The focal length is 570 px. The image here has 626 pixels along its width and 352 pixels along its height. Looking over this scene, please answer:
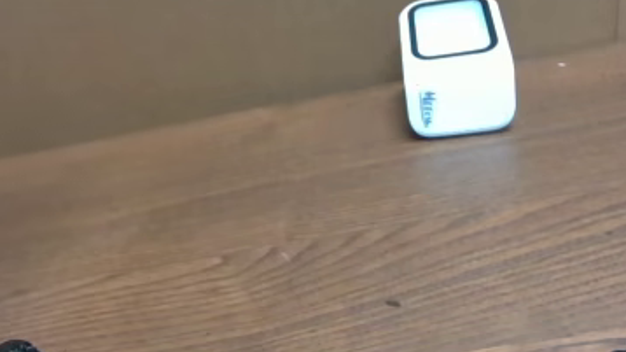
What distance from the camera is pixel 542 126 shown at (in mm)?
481

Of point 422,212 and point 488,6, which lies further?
point 488,6

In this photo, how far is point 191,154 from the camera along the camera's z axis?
56.9 centimetres

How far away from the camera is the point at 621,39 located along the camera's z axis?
604 millimetres

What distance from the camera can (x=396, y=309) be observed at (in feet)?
1.112

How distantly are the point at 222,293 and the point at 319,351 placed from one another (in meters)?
0.089

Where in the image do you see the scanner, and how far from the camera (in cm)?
(460, 67), 46.9 cm

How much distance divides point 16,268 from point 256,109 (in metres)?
0.293

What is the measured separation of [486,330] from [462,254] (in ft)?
0.212

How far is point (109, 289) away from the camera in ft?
1.344

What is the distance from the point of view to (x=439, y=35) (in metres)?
0.501

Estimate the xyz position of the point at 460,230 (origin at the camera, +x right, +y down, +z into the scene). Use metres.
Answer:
(0.101, 0.037, 0.387)

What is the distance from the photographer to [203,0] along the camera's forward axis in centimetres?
60.2

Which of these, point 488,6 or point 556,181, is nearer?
point 556,181

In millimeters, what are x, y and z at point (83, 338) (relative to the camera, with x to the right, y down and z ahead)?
(-149, 106, 370)

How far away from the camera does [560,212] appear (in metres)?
0.382

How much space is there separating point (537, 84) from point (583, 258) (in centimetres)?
25.7

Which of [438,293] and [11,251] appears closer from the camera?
[438,293]
